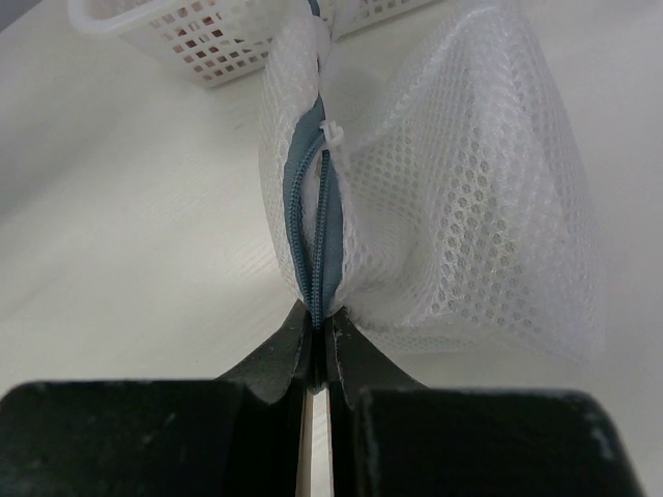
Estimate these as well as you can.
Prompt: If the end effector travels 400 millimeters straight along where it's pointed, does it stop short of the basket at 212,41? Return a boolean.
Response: false

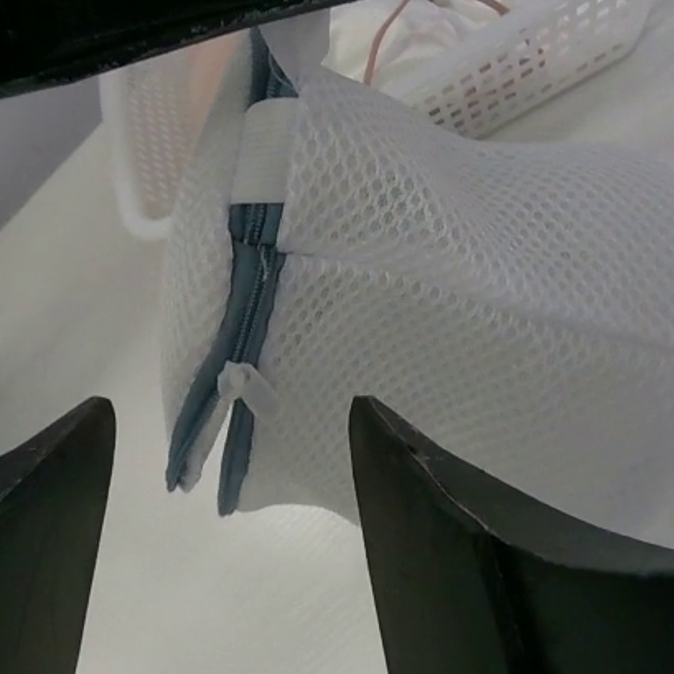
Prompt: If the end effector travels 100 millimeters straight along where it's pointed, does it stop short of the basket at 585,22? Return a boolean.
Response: true

